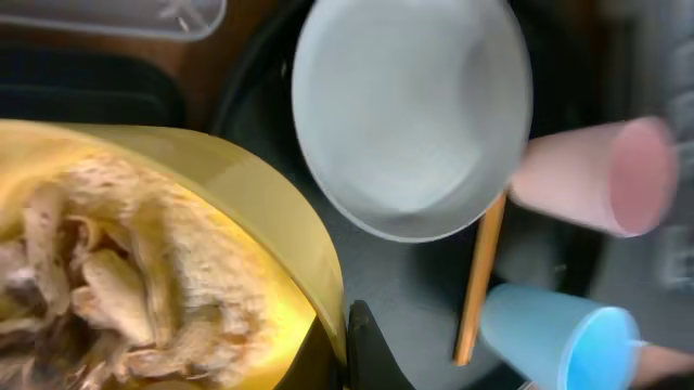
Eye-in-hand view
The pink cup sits 0.203 metres from the gripper's fingertips.
